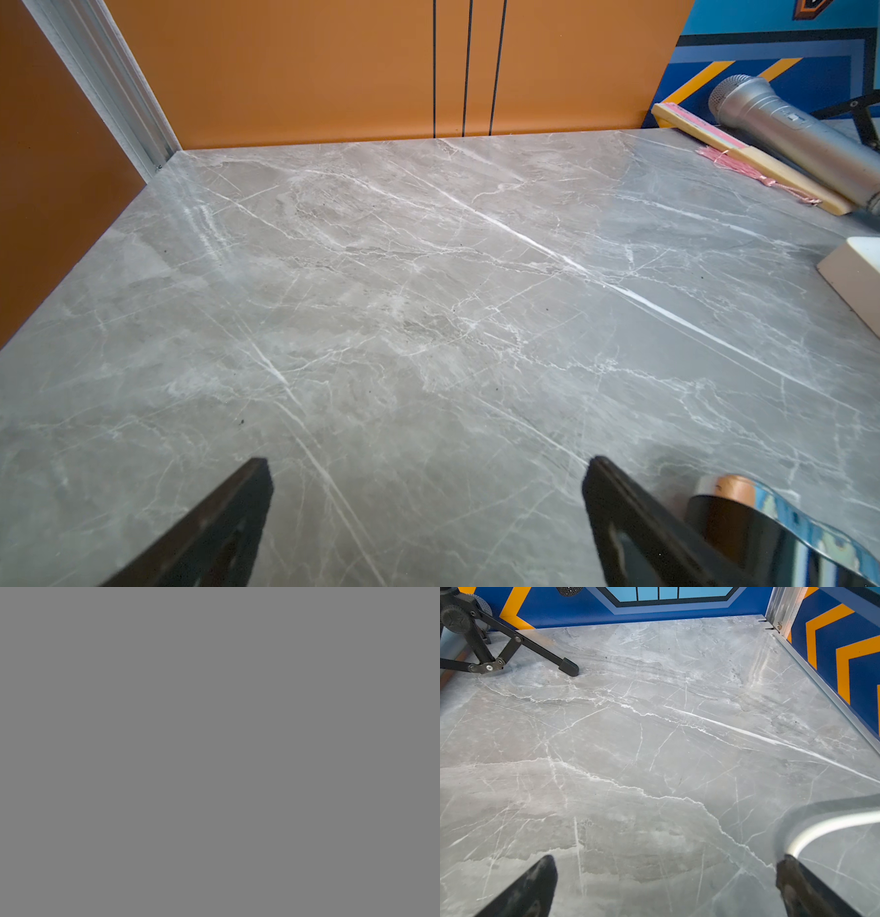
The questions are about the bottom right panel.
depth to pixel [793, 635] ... 407 millimetres
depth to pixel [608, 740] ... 225 millimetres
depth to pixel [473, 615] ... 221 millimetres
